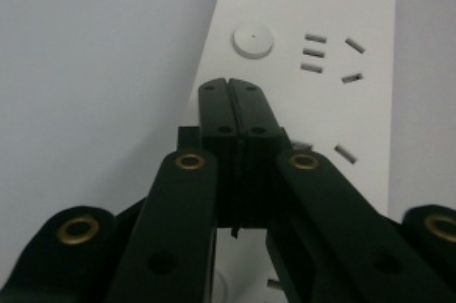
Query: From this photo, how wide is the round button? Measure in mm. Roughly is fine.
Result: 15mm
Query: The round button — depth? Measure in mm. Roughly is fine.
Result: 127mm
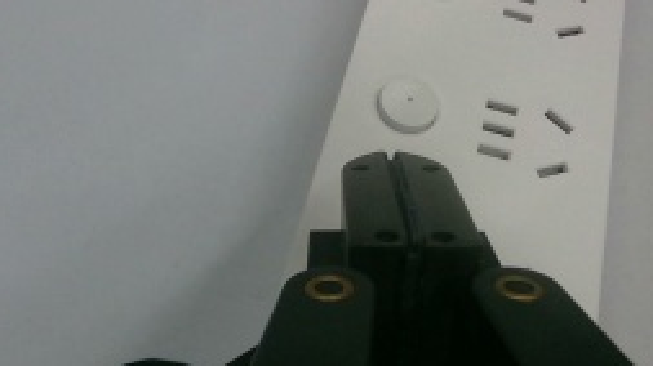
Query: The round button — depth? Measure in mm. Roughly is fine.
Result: 138mm
